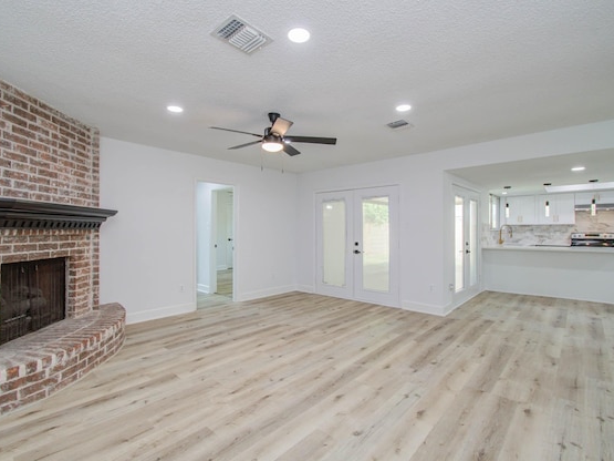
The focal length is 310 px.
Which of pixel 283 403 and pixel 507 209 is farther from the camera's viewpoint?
pixel 507 209

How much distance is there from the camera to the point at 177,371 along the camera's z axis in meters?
2.92

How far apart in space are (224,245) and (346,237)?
5117mm

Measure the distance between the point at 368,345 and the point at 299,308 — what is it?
186cm

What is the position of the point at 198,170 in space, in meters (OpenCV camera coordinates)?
(-1.81, -1.00, 5.22)

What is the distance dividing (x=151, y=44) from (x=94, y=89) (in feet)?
3.56

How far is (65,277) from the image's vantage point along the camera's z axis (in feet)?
11.7

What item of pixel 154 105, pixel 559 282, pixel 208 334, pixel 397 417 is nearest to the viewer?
pixel 397 417

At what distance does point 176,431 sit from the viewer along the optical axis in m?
2.07

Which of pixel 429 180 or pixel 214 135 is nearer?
pixel 214 135

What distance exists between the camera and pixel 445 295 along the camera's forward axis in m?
4.95

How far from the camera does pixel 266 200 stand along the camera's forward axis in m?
6.29

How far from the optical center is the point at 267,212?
630cm

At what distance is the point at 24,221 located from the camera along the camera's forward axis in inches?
105

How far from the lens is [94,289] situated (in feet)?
13.0

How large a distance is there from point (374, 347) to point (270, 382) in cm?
136

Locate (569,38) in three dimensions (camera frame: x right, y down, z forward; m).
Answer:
(1.71, -1.25, 2.07)

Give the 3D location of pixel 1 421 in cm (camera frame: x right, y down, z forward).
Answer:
(-212, 132, 216)

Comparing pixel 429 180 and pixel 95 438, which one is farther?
pixel 429 180

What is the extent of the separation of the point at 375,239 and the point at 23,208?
15.8ft

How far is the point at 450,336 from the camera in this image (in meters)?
3.94

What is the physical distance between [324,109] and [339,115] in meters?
0.26

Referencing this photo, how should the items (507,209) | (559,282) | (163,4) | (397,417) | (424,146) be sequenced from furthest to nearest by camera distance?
(507,209), (559,282), (424,146), (397,417), (163,4)
